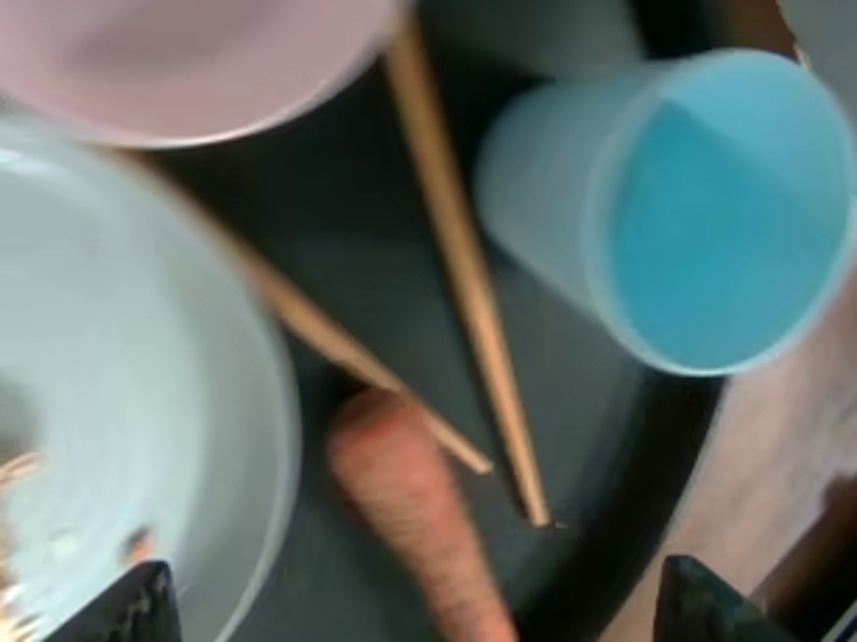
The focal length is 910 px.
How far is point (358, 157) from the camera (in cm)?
26.2
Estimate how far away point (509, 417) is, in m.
0.30
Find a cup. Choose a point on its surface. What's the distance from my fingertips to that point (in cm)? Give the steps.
Where the fingertips would meet: at (415, 608), depth ≈ 9.5 cm
Cup: at (674, 168), depth ≈ 26.0 cm
Ahead = object depth − fingertip depth = 26.0 − 9.5 = 16.5 cm
Right of the fingertips ≈ 7.3 cm
Down from the fingertips ≈ -6.8 cm
Total distance = √(ahead² + right² + down²) = √(16.5² + 7.3² + (-6.8)²) = 19.3 cm
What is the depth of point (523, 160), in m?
0.25
